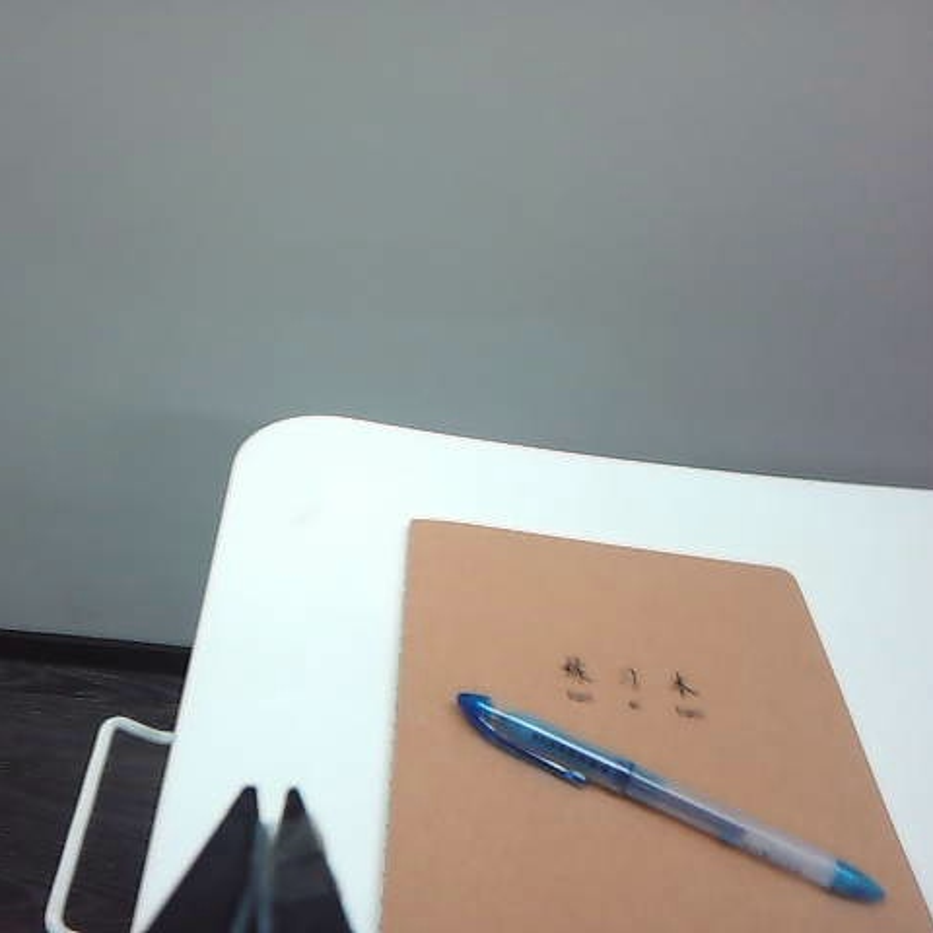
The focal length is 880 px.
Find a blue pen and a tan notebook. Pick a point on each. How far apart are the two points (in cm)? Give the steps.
Blue pen: pixel (523, 737), depth ≈ 32.4 cm
Tan notebook: pixel (683, 661), depth ≈ 36.9 cm
Gap in the image plane ≈ 7.7 cm
Depth gap = 36.9 - 32.4 = 4.5 cm
Total distance = √(gap in the image plane² + depth gap²) = √(7.7² + 4.5²) = 8.9 cm
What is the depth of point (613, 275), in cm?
78.9
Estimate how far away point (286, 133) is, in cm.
72.5
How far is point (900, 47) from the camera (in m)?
0.661
